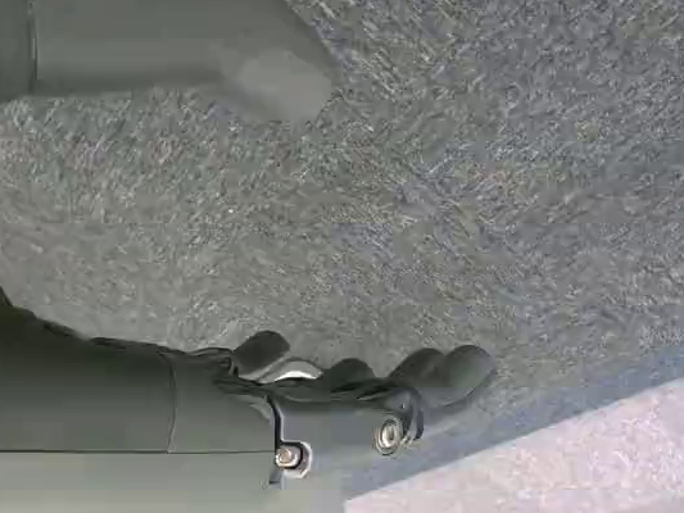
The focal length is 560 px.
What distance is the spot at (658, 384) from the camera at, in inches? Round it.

about 45 inches

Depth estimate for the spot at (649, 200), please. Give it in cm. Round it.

about 83 centimetres

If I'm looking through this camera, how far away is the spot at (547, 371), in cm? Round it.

about 114 centimetres

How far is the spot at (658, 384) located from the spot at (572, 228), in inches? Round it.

about 20 inches

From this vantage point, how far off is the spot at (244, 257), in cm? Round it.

about 99 centimetres

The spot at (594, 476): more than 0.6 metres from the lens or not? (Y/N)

Y

